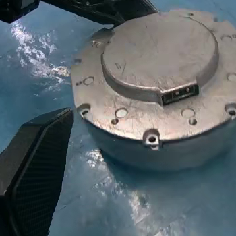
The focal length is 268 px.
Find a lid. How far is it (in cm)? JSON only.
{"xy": [161, 56], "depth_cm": 12.3}
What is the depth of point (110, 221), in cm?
12.5
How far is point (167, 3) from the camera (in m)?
0.232
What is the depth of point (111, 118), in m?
0.113
